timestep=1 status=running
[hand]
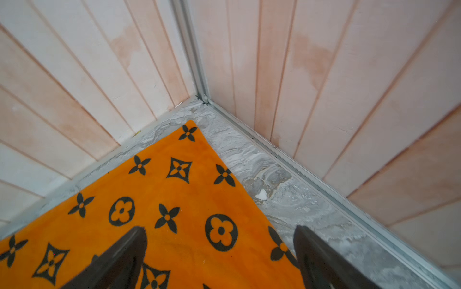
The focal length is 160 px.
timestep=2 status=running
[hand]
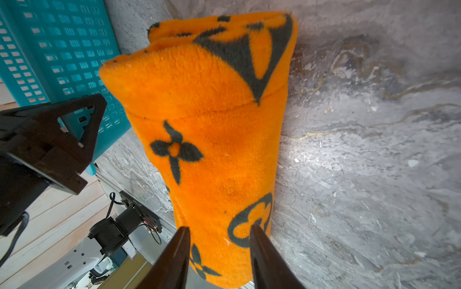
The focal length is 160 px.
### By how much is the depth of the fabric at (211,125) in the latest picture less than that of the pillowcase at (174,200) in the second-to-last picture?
0.216m.

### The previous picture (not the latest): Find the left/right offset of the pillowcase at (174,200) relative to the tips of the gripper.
0.097m to the left.

